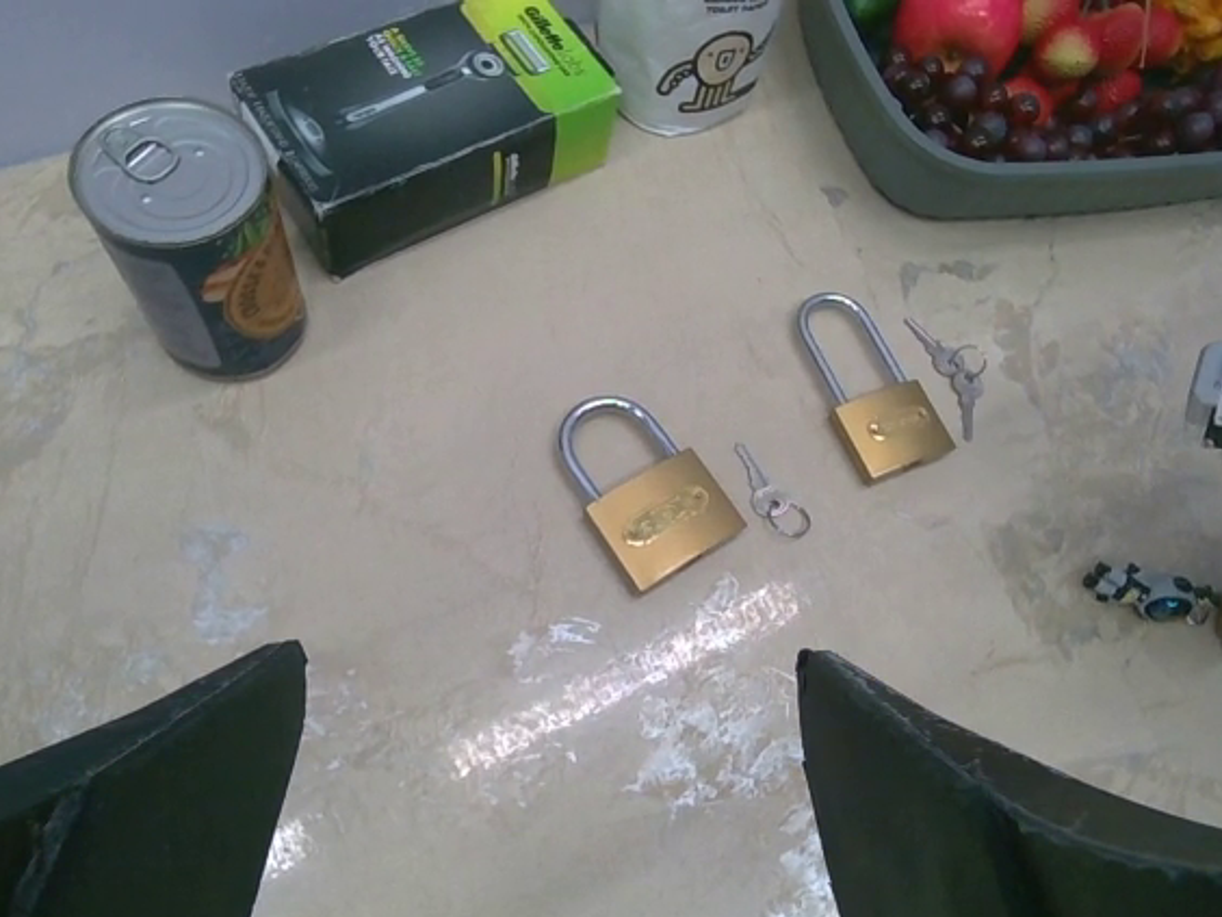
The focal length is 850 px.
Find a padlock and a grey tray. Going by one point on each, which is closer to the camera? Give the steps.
Padlock: at (670, 514), depth: about 41.5 cm
Grey tray: at (943, 185), depth: about 49.0 cm
Compare the depths: 41.5 < 49.0
Answer: padlock
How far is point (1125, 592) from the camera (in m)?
0.45
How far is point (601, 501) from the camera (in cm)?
41.4
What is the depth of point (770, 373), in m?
0.47
